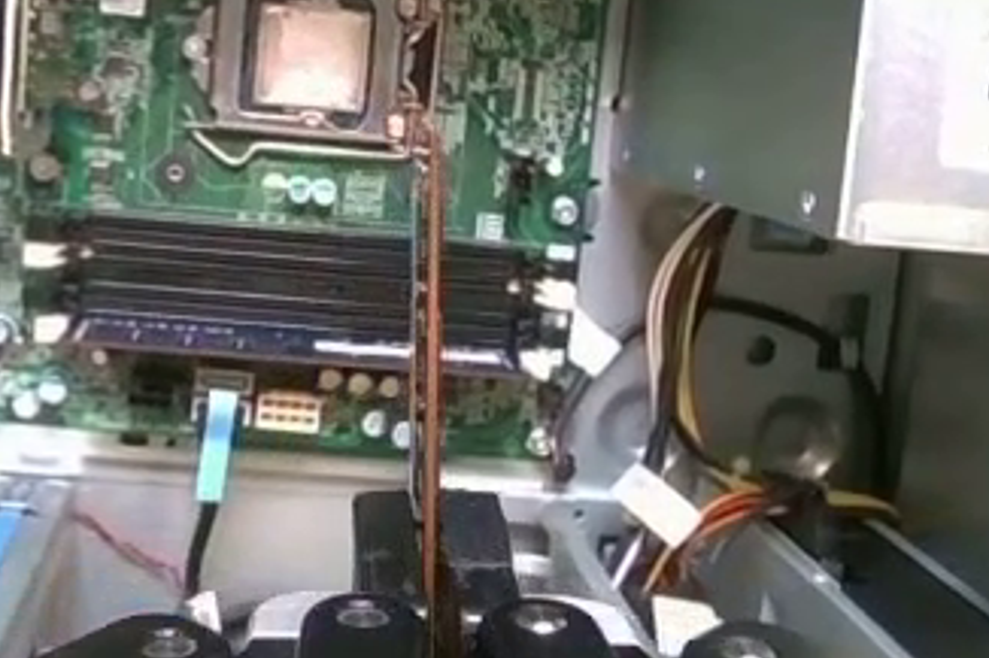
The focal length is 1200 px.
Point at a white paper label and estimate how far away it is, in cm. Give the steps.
Location: (638, 489)
Endpoints: (625, 472), (690, 536)
Span in the image = √((690 - 625)² + (536 - 472)²) = 91 px
Physical span ≈ 2.5 cm
Depth = focal length × physical span / span in the image = 1200 × 2.5 / 91 = 33.0 cm
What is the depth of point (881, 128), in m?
0.224
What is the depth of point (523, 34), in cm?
36.2
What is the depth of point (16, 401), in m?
0.363
